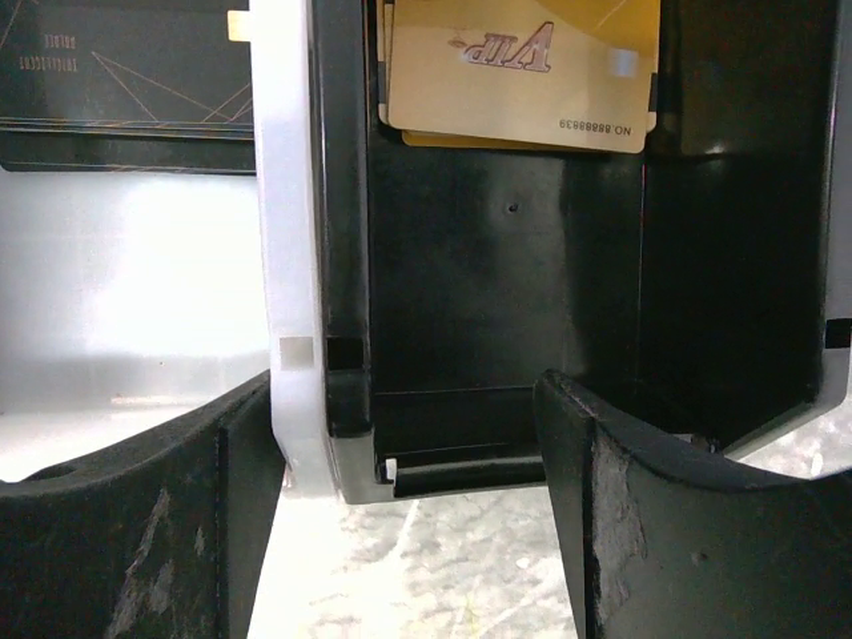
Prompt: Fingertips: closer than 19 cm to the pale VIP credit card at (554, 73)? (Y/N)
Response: Y

